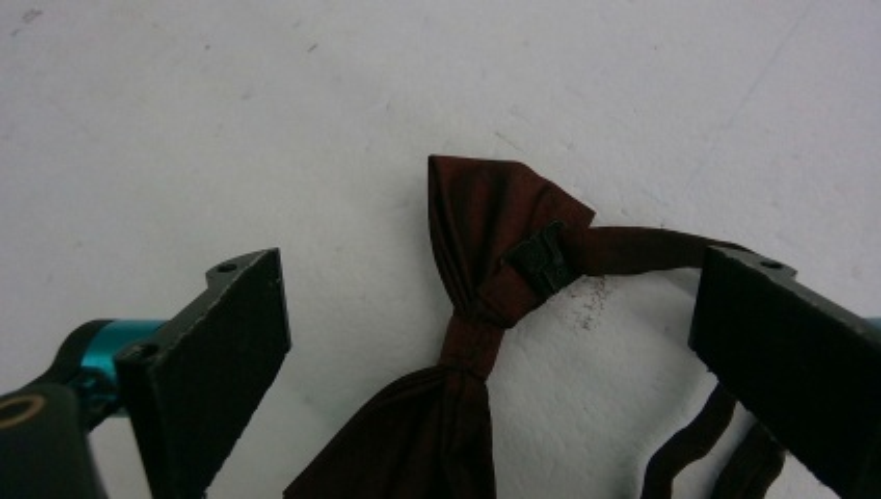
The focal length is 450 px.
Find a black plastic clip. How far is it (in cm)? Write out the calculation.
Position in the image: (532, 256)
Edges: (530, 238), (561, 285)
Size in the image = sqrt((561 - 530)**2 + (285 - 238)**2) = 56 px
Actual size ~ 1.8 cm
Distance = focal length * actual size / size in the image = 450 * 1.8 / 56 = 14.5 cm
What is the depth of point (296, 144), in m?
0.173
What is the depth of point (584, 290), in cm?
15.0
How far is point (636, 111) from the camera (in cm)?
17.2
